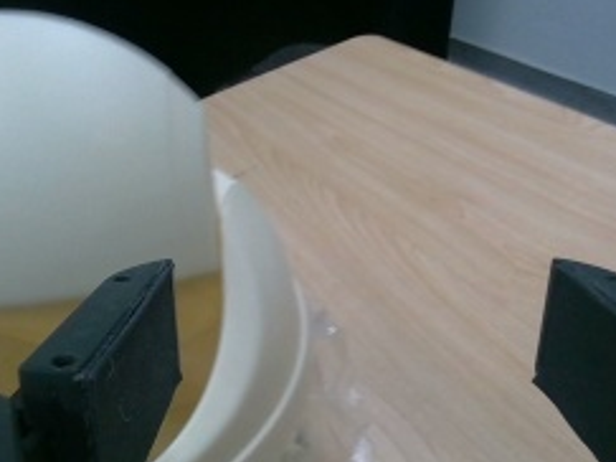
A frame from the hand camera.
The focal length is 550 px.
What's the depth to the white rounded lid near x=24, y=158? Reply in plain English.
In camera coordinates, the white rounded lid near x=24, y=158 has a depth of 0.122 meters.
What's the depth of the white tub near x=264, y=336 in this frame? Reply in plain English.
The white tub near x=264, y=336 is at a depth of 0.143 meters.
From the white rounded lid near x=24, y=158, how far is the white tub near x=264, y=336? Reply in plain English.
The white rounded lid near x=24, y=158 and the white tub near x=264, y=336 sit about 0.070 meters from each other.
